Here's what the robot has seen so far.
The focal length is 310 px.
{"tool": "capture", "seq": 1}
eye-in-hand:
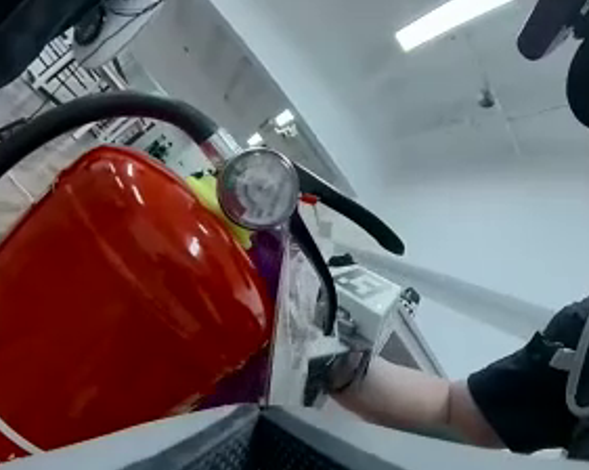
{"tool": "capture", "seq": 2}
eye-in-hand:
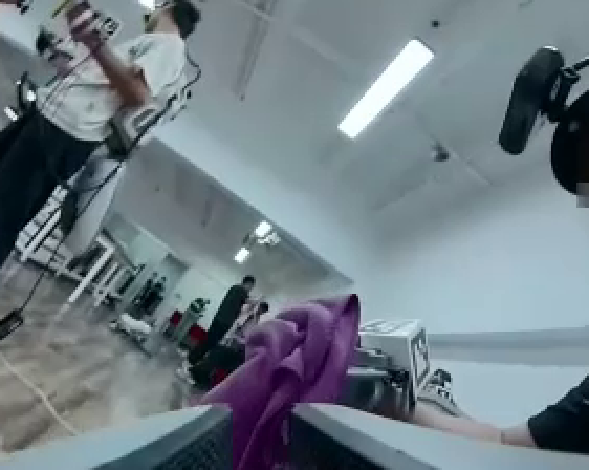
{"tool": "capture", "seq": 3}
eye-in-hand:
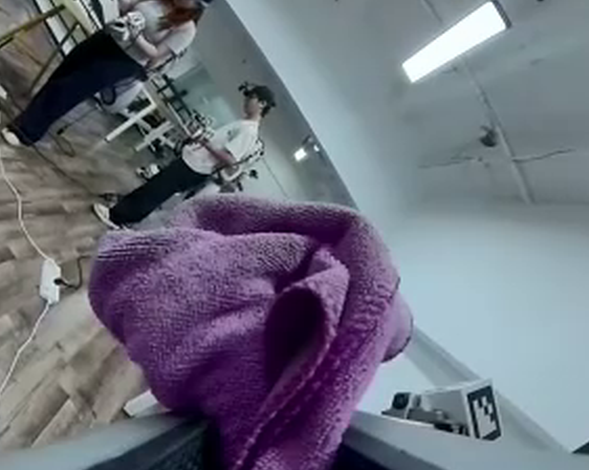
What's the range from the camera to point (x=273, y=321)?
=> 3.4 inches.
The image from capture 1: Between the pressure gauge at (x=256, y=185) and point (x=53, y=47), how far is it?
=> 159.9 inches.
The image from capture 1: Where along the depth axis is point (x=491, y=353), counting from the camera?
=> 65.9 inches.
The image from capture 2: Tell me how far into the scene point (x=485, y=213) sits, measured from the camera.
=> 108.7 inches.
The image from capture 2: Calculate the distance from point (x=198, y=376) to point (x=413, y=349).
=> 138.9 inches.
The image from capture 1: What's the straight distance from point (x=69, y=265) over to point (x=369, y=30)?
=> 160.9 inches.
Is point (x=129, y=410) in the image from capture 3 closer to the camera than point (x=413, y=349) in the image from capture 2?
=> No.
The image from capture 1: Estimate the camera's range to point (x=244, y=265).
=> 5.2 inches.
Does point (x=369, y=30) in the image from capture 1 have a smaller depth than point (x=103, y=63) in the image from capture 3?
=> No.
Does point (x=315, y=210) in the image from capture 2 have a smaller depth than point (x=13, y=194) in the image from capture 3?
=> No.
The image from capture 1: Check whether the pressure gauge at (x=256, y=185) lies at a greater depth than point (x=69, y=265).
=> Yes.
